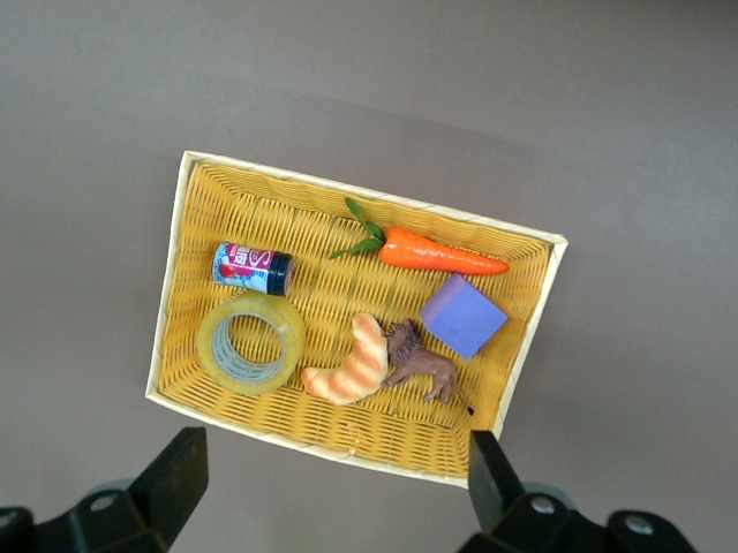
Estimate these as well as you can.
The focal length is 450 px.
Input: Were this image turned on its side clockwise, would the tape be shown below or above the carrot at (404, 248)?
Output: Above.
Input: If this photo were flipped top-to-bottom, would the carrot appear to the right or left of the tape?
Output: Right.
